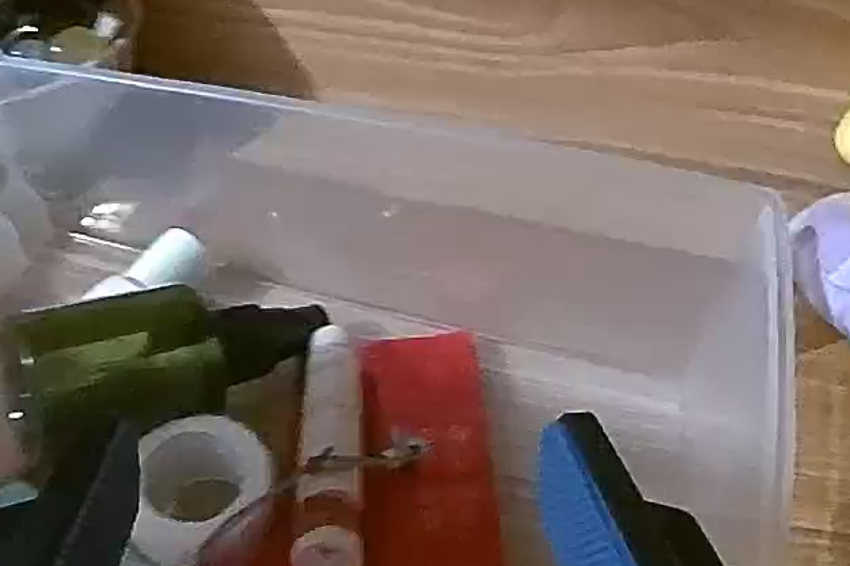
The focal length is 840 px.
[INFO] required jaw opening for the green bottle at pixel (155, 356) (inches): 1.3
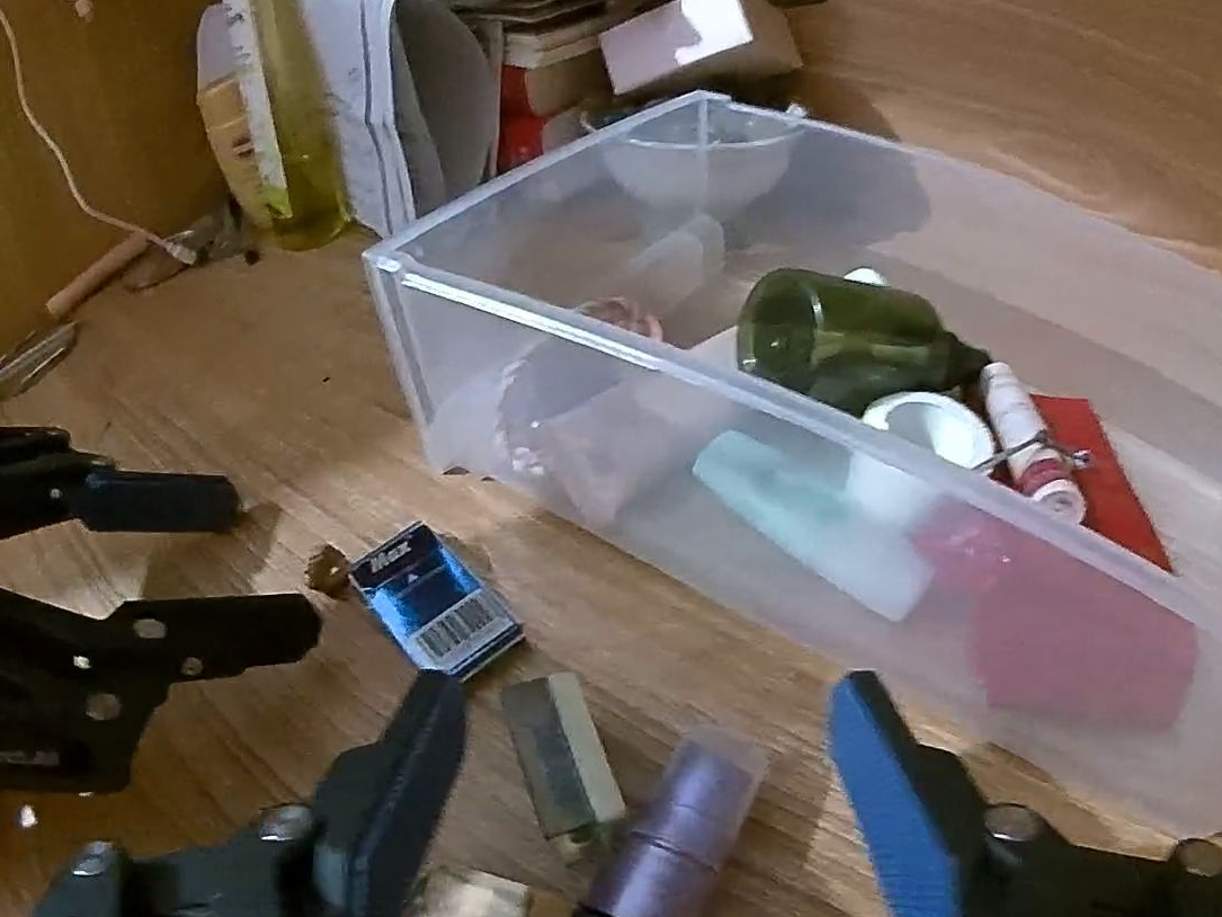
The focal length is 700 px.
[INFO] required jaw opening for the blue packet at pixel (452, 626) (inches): 1.0
